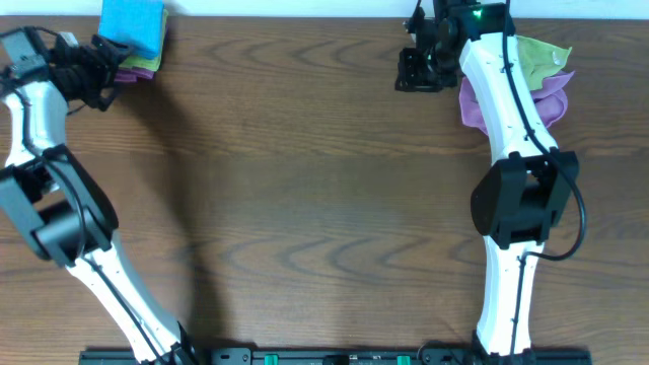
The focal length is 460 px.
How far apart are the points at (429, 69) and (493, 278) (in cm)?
33.9
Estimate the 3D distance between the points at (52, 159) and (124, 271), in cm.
17.5
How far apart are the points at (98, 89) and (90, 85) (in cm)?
2.6
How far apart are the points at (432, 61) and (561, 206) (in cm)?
30.5
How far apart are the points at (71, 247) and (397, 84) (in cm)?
59.2
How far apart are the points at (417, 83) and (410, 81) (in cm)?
1.4
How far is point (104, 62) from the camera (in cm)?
80.8
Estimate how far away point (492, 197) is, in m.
0.553
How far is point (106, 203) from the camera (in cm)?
60.7
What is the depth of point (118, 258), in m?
0.608
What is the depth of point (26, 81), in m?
0.655
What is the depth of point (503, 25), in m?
0.602
